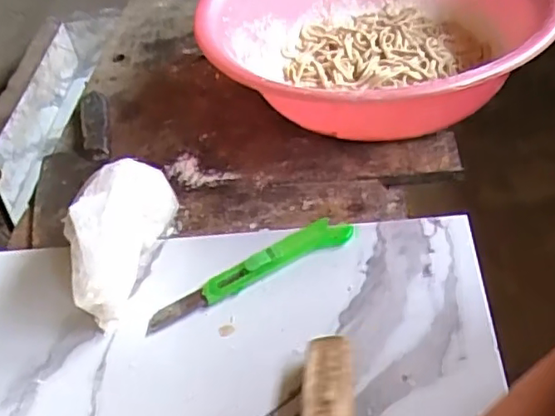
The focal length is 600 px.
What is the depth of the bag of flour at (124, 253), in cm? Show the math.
Edges: (152, 166), (76, 306)
Physical size ≈ 14.0 cm
Apparent size = √((152 − 76)² + (306 − 166)²) = 159 px
Depth = focal length × physical size / apparent size = 600 × 14.0 / 159 = 52.8 cm
